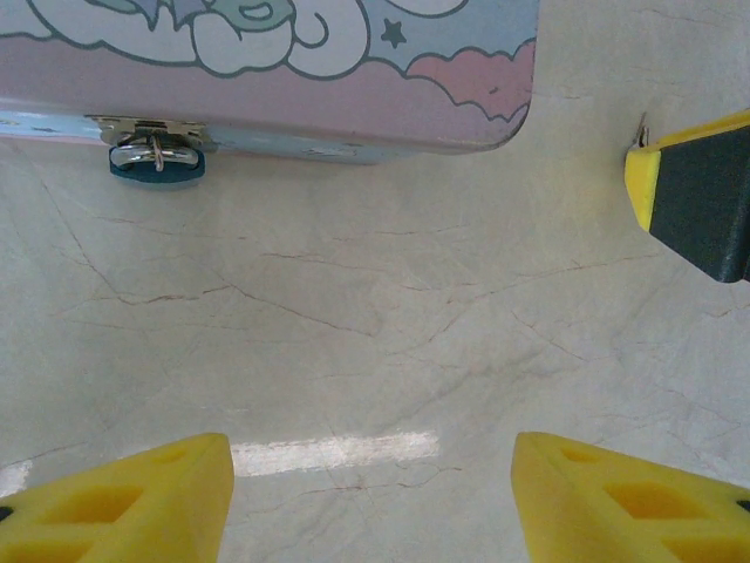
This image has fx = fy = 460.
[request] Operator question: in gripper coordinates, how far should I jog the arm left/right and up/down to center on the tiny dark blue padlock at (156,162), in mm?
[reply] 56 millimetres left; 48 millimetres up
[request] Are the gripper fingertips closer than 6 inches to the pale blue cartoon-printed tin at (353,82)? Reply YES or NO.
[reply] YES
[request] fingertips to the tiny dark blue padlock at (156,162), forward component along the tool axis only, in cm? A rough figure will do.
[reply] 5 centimetres
